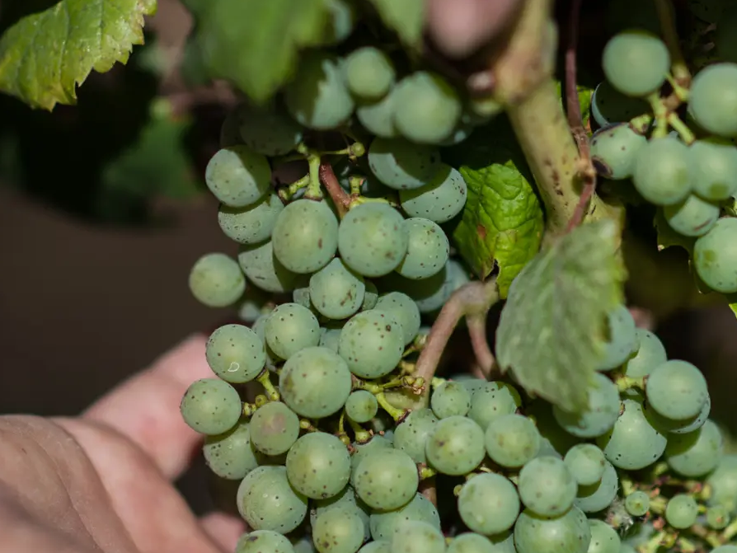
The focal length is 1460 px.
I'm curious how wide the green grape @ column 318, row 93 is. Roughly is fine.
-> 14 millimeters
